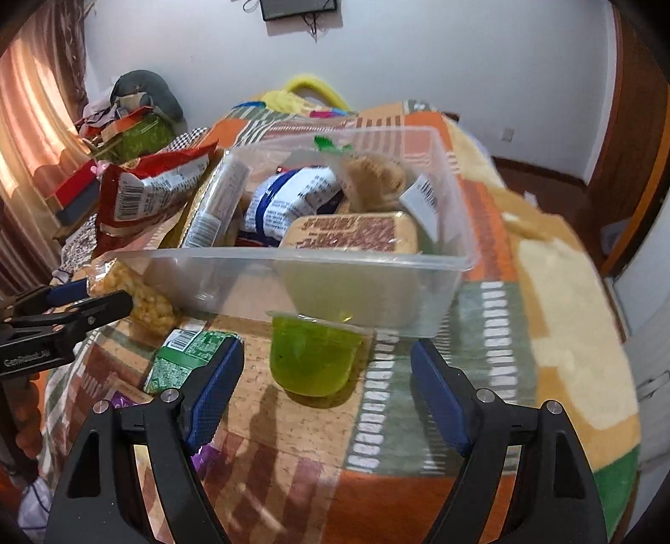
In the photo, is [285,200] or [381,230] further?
[285,200]

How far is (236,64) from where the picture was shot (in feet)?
3.62

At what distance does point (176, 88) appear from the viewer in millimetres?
1176

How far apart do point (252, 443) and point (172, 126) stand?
1984 millimetres

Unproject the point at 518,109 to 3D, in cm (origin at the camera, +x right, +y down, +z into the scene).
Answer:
(114.7, -100.6, 108.7)

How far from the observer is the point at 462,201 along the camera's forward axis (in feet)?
0.39

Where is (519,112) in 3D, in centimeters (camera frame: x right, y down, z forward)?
(115.4, -99.5, 109.9)

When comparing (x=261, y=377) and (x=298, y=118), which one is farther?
(x=298, y=118)

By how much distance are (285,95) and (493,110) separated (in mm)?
1272

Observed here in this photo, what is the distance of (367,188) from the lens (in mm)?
151

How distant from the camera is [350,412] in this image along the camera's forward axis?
12.5 cm

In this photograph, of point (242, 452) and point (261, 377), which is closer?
point (242, 452)

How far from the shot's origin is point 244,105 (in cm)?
67.8

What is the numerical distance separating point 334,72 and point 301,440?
1584mm

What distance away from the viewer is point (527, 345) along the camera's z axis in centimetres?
12.0

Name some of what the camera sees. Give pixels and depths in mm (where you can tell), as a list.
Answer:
- green jelly cup (312, 356): 118 mm
- red snack bag (142, 195): 133 mm
- clear plastic bin (317, 271)
- yellow puffed-corn packet (138, 301): 148 mm
- green packet (185, 356): 135 mm

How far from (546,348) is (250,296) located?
184mm

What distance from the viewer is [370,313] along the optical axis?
0.447ft
